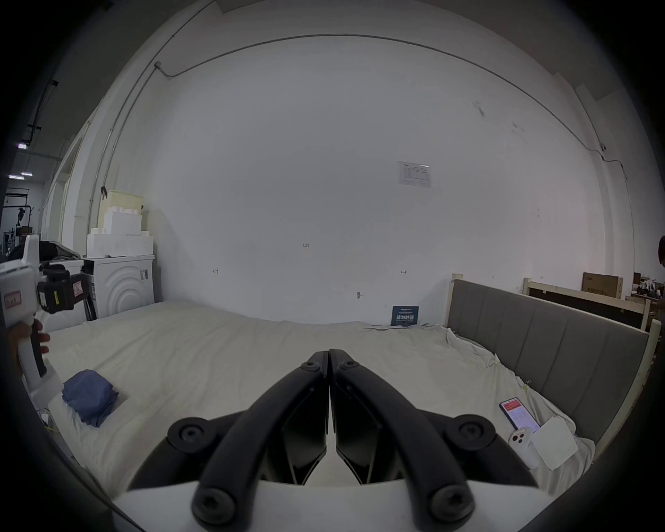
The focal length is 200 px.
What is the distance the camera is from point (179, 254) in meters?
1.220

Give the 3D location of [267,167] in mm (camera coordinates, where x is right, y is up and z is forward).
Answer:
(-428, 650, 1147)

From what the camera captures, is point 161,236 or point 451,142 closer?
point 451,142

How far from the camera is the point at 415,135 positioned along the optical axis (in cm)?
108.5

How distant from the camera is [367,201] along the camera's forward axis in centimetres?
113.7

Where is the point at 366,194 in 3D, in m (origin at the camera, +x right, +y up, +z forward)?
(0.206, 0.441, 1.134)

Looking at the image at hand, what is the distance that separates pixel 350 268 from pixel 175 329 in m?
1.029

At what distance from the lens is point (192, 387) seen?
1.360ft

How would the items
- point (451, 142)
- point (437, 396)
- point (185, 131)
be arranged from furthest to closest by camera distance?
point (185, 131) > point (451, 142) > point (437, 396)

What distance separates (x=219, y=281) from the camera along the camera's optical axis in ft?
3.973

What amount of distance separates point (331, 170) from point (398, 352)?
1.075 m

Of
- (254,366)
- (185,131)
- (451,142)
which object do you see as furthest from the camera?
(185,131)

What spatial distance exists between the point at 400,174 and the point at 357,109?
580 mm

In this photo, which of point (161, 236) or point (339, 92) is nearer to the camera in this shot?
point (339, 92)

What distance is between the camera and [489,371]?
0.503 meters

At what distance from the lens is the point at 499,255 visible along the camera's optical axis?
1110mm

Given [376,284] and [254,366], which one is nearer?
[254,366]

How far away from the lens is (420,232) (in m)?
1.133

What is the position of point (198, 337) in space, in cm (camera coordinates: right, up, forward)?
(-61.0, -32.3, 72.8)

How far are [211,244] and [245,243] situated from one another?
280 millimetres

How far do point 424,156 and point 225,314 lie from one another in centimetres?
166.2

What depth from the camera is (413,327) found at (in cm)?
107.3

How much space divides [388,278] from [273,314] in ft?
2.489
